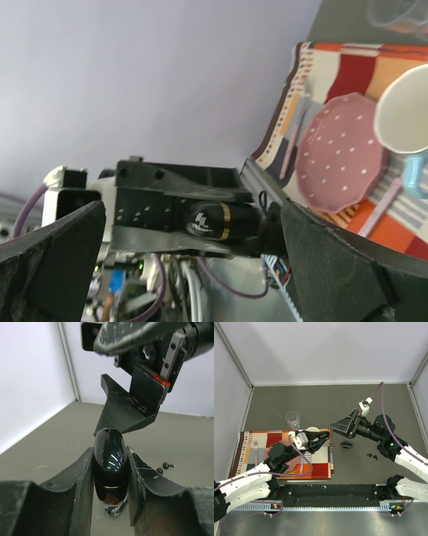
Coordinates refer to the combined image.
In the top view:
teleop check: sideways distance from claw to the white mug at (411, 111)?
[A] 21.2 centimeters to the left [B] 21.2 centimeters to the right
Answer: [B]
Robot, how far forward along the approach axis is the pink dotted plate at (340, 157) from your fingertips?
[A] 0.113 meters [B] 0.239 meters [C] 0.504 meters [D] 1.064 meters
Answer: [B]
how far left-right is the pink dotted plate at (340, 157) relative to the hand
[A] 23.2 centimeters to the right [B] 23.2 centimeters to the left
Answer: [A]
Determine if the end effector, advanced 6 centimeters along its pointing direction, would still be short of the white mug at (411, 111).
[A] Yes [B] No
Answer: [A]
